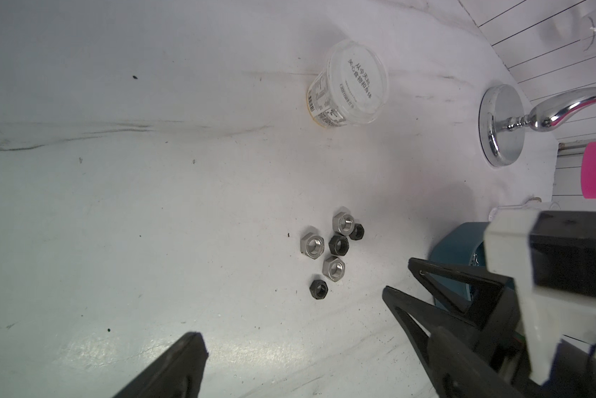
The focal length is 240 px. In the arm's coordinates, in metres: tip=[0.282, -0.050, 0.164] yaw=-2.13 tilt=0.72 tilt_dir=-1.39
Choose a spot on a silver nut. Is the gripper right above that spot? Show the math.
Silver nut: at (313, 241)
Spot straight below the gripper: (222, 262)
Offset right in the picture ≈ 0.097 m
Offset up in the picture ≈ 0.010 m
Picture right, in the arm's axes = (cos(yaw), sin(yaw)) = (cos(-2.13), sin(-2.13)) = (-0.531, -0.848)
Picture up, in the arm's axes = (-sin(yaw), cos(yaw)) = (0.848, -0.531)
Move = offset right × picture right + offset up × picture up = 0.097 × (-0.531, -0.848) + 0.010 × (0.848, -0.531) = (-0.043, -0.088) m
New position = tip + move = (0.282, -0.050) + (-0.043, -0.088) = (0.239, -0.138) m
Length of the move = √((-0.043)² + (-0.088)²) = 0.098 m
Lined up (within 0.02 m)? 0.098 ≥ 0.02, so no
